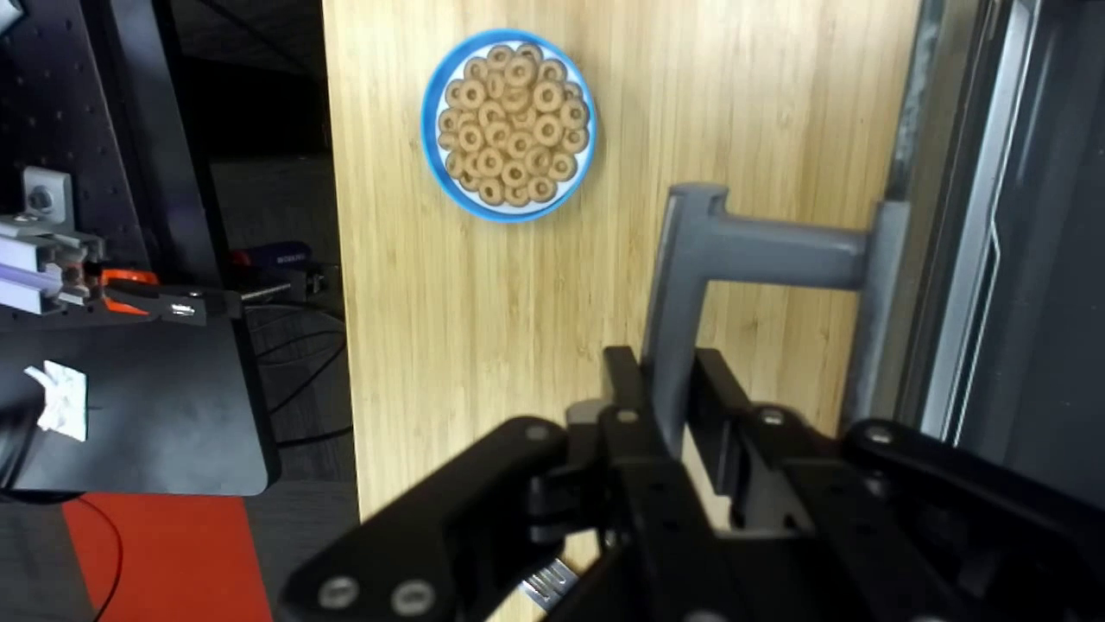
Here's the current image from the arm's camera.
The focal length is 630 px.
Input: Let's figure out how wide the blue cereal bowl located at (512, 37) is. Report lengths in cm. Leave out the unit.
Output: 9.9
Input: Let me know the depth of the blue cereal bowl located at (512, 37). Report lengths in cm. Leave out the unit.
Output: 33.2
